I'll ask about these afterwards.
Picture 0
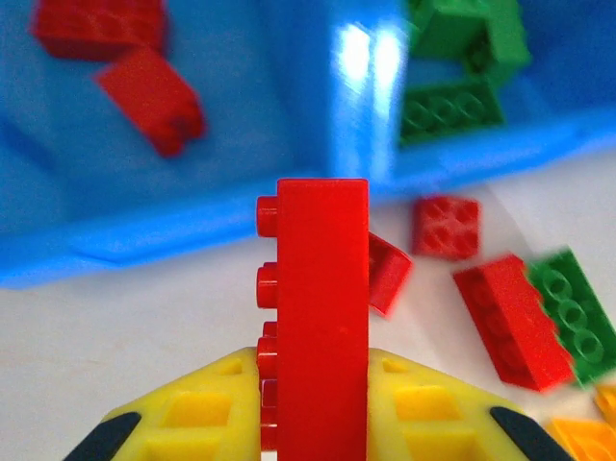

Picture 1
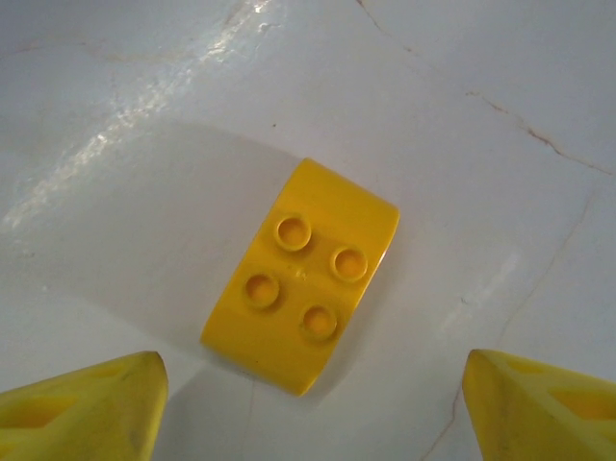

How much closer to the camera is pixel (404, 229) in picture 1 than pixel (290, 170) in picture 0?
9.4 centimetres
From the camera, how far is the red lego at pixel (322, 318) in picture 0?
7.6 centimetres
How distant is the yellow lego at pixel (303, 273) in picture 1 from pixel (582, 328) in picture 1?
9.3 centimetres
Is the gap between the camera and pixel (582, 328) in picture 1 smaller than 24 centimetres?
yes
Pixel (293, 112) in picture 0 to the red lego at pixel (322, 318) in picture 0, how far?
14.1 centimetres
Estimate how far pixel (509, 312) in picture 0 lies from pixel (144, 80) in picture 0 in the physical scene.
20.6 centimetres
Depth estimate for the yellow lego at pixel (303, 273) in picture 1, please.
9.6 centimetres
